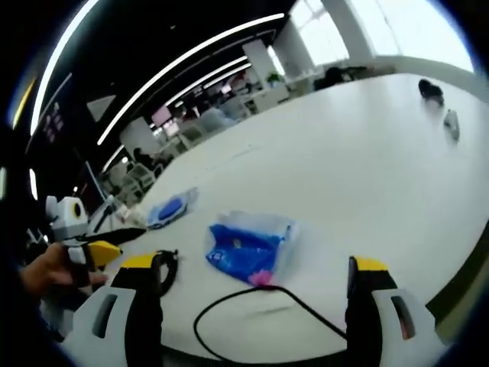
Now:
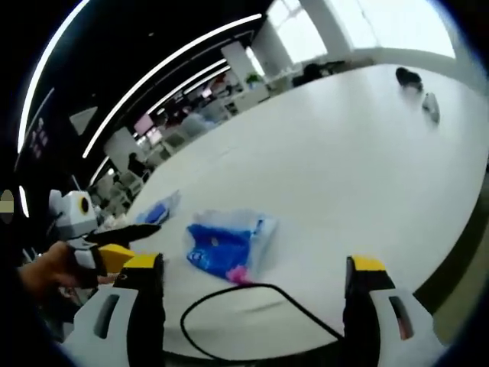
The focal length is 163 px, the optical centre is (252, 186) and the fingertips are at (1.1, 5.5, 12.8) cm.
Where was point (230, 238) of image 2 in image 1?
[255, 242]
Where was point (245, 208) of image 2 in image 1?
[271, 212]
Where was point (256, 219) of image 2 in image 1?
[284, 224]
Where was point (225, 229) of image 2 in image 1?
[251, 232]
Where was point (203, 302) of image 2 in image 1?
[218, 304]
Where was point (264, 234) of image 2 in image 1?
[291, 241]
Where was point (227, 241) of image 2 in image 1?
[251, 244]
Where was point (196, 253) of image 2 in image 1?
[216, 253]
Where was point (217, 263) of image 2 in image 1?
[239, 265]
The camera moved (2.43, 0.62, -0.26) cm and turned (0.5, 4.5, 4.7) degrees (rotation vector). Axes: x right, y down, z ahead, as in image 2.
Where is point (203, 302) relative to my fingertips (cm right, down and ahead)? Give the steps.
In image 1: (218, 304)
Lens distortion: too large to triangulate
Depth by eye ≈ 17.9 cm
Right of the camera ≈ -6.9 cm
Down from the camera ≈ 16.4 cm
Offset = (right, down, depth) - fingertips = (-6.9, 16.4, 17.9) - (1.1, 5.5, 12.8) = (-8.0, 10.9, 5.1) cm
Is that point where the fingertips would close? no
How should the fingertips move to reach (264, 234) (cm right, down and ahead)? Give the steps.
In image 1: (291, 241)
Lens distortion: too large to triangulate
Depth by eye ≈ 20.0 cm
Right of the camera ≈ 1.6 cm
Down from the camera ≈ 6.2 cm
Offset = (right, down, depth) - fingertips = (1.6, 6.2, 20.0) - (1.1, 5.5, 12.8) = (0.5, 0.7, 7.2) cm
Is that point where the fingertips would close? no
